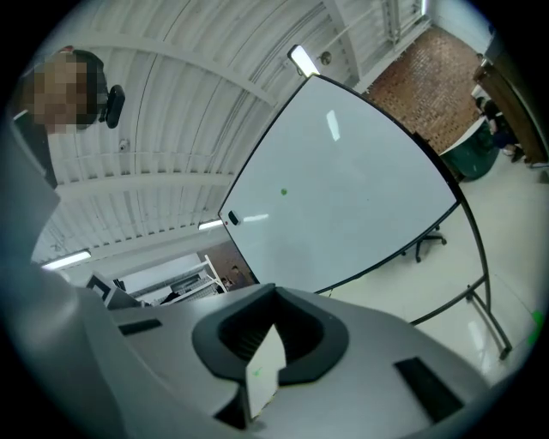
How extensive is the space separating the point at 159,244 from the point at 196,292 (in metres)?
1.444

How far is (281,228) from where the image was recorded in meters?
0.725

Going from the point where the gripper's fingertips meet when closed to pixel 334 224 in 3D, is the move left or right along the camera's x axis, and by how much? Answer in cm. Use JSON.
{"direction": "right", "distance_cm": 27.9}

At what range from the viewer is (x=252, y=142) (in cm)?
209.9

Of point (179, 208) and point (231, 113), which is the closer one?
point (231, 113)

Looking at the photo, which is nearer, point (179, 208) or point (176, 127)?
point (176, 127)

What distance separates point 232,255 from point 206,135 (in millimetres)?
3709

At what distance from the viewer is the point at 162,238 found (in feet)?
7.791

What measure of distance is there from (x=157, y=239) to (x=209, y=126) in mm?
2578

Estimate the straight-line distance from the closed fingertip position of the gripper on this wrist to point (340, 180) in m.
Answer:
0.541

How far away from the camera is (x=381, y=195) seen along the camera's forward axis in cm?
42.3

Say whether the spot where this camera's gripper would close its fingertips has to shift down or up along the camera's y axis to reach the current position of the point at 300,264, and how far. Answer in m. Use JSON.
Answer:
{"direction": "down", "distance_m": 0.207}

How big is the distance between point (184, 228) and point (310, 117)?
337.9cm

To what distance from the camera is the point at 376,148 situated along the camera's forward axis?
15.75 inches

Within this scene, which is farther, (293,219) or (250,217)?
(250,217)

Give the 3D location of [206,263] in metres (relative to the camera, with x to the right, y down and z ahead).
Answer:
(-1.468, 0.995, 2.545)

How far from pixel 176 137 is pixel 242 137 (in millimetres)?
1002

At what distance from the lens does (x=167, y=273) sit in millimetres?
3394

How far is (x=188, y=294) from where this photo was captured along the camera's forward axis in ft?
6.552

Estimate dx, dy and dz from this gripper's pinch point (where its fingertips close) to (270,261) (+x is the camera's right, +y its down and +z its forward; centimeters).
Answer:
(-1.5, 22.8, 71.1)

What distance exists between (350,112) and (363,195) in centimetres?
37.0

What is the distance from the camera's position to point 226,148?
6.211 feet

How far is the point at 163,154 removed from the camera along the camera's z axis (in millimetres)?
1309

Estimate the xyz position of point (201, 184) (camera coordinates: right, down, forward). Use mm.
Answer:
(-1255, -572, 2030)

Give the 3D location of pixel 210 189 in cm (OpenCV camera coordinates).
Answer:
(-126.6, -57.8, 241.1)

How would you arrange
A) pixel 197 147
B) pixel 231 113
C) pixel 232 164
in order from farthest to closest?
pixel 232 164 → pixel 197 147 → pixel 231 113

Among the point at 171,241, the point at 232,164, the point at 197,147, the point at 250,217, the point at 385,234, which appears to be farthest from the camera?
the point at 171,241
